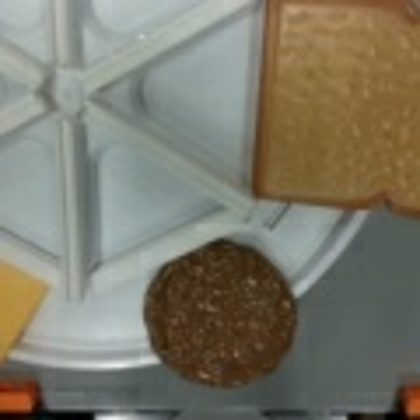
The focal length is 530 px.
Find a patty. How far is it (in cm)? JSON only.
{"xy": [222, 313], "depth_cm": 25.2}
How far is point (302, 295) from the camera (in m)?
0.360
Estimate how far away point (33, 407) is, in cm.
38.2
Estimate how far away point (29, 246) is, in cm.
24.5
